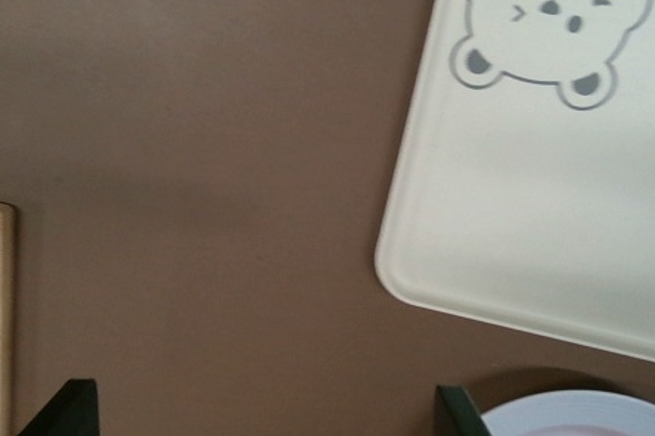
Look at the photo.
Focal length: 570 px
### Do you know how far the fingertips are from the plate at pixel 623,432, in m? Just the number.
0.335

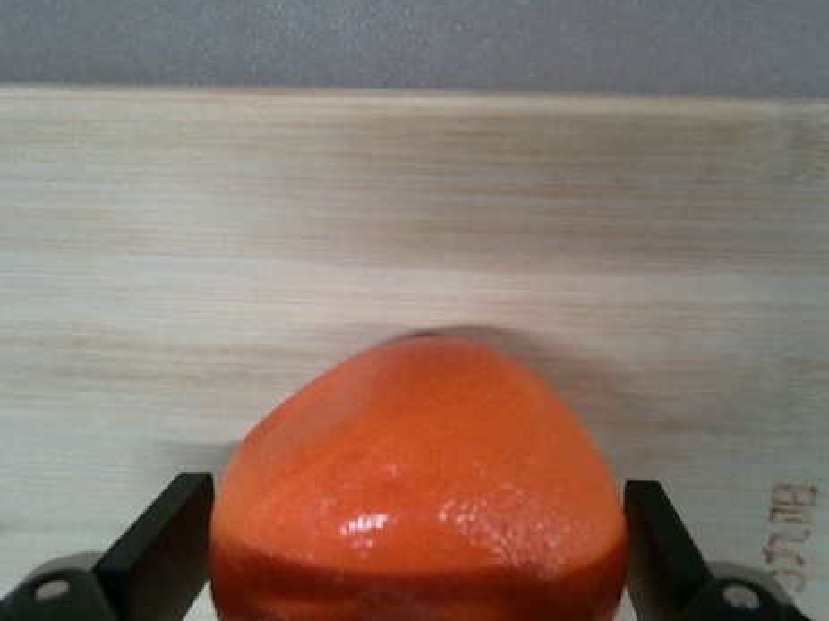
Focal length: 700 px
### Do you know how far the fingertips are from the board at pixel 423,213, in m? Just the number.
0.073

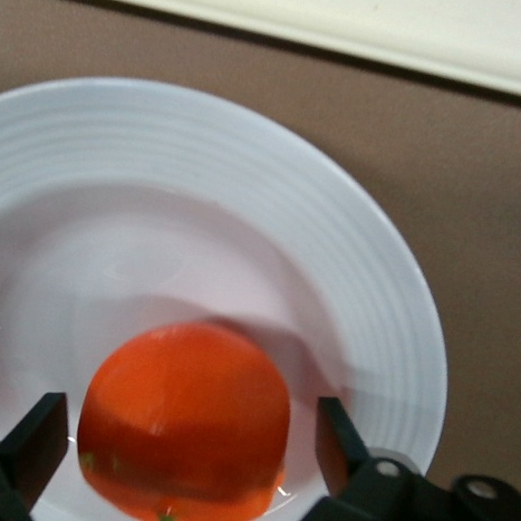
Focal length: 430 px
### Do you know how far the fingertips are from the plate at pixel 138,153, in m? Just the number.
0.101

